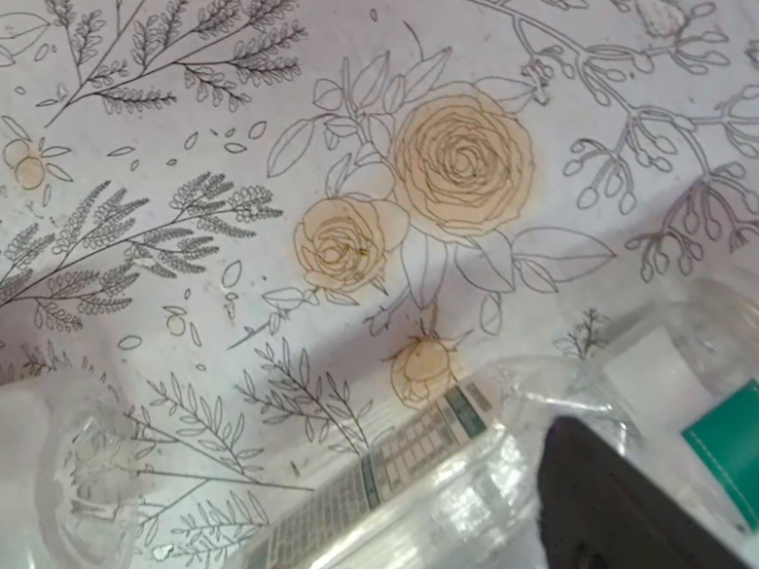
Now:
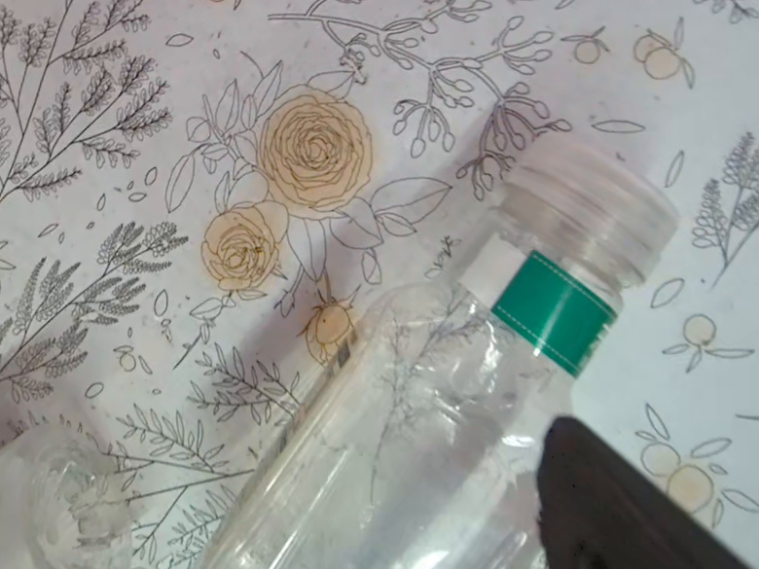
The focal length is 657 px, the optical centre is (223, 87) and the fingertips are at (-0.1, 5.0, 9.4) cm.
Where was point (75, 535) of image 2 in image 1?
[74, 497]
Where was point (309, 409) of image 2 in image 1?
[395, 460]
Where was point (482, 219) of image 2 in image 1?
[649, 305]
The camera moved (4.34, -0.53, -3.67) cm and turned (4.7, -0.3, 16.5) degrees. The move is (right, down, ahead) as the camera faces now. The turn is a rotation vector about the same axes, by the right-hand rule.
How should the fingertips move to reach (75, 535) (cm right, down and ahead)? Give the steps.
Same point in image 1: (74, 497)
Lens distortion: small
With the camera's turn undone = (74, 497) rotated by (-4.7, 0.3, -16.5) degrees = (207, 602)
Disparity in x = 207 − 75 = 132 px
Pixels from centre = 207 − 223 = -16 px
Depth = (focal length × move right − pixels from centre × move ahead) / disparity = (657 × 4.34 − (-16) × (-3.67)) / 132 = (2851.38 − 58.72) / 132 = 2792.66 / 132 = 21.2 cm
Right of the camera ≈ -4.8 cm
Down from the camera ≈ 13.6 cm
Offset = (right, down, depth) − fingertips = (-4.8, 13.6, 21.2) − (-0.1, 5.0, 9.4) = (-4.7, 8.6, 11.8) cm
Between the fingers? no
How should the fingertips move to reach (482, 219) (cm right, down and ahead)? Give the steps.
Same point in image 1: (649, 305)
Lens distortion: small
With the camera's turn undone = (649, 305) rotated by (-4.7, 0.3, -16.5) degrees = (717, 231)
Disparity in x = 717 − 482 = 235 px
Pixels from centre = 717 − 223 = 494 px
Depth = (focal length × move right − pixels from centre × move ahead) / disparity = (657 × 4.34 − 494 × (-3.67)) / 235 = (2851.38 − (-1812.98)) / 235 = 4664.36 / 235 = 19.8 cm
Right of the camera ≈ 7.8 cm
Down from the camera ≈ 3.7 cm
Offset = (right, down, depth) − fingertips = (7.8, 3.7, 19.8) − (-0.1, 5.0, 9.4) = (7.9, -1.3, 10.4) cm
Between the fingers? no
